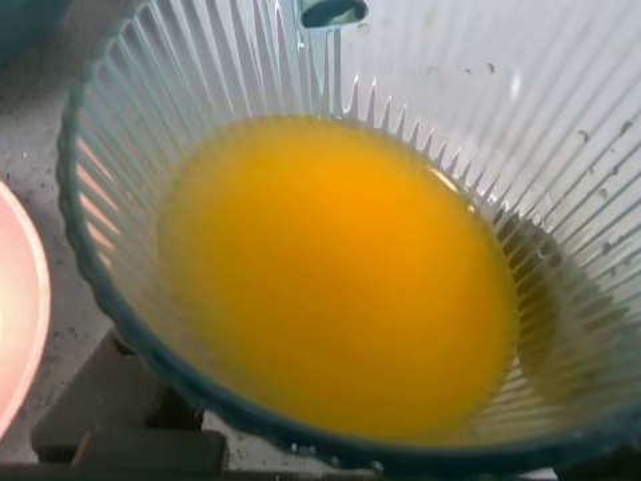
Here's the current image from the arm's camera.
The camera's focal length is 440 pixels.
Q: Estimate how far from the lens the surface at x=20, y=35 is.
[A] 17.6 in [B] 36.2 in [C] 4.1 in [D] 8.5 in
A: [D]
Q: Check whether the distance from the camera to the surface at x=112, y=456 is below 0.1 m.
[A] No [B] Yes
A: [B]
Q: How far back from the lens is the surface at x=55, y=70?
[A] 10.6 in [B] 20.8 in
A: [A]
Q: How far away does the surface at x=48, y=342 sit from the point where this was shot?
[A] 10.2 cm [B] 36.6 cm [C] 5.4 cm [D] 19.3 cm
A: [D]
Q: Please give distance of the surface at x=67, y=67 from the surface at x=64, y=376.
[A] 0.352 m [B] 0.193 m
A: [B]
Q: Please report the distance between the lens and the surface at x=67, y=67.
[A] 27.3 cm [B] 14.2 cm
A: [A]
